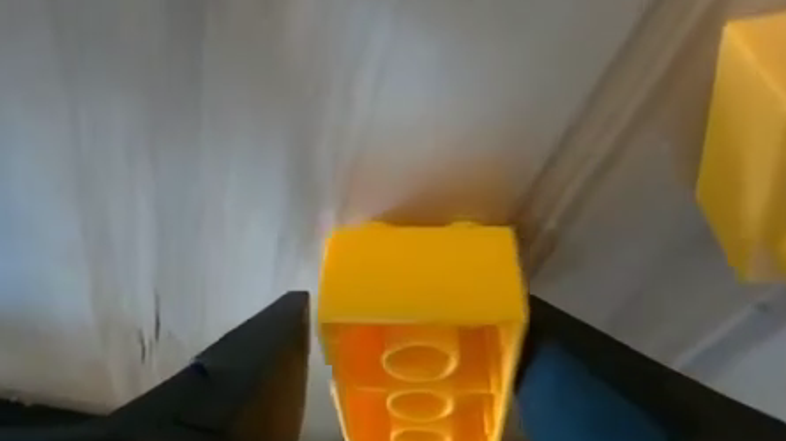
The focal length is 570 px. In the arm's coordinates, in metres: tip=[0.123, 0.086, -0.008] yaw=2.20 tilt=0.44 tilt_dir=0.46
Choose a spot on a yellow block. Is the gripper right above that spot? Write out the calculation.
Yellow block: at (417, 281)
Where the gripper would land: (417, 322)
Gap right in the picture: about -0.002 m
Gap up in the picture: about 0.020 m
Picture right, in the arm's axes = (cos(yaw), sin(yaw)) = (cos(2.20), sin(2.20)) = (-0.589, 0.808)
Picture up, in the arm's axes = (-sin(yaw), cos(yaw)) = (-0.808, -0.589)
Move = gap right * picture right + gap up * picture up = -0.002 * (-0.589, 0.808) + 0.020 * (-0.808, -0.589) = (-0.015, -0.013) m
Goal = tip + move = (0.123, 0.086) + (-0.015, -0.013) = (0.108, 0.073) m
Distance to move = sqrt((-0.015)^2 + (-0.013)^2) = 0.01985 m
Lined up (within 0.02 m)? 0.01985 < 0.02, so yes
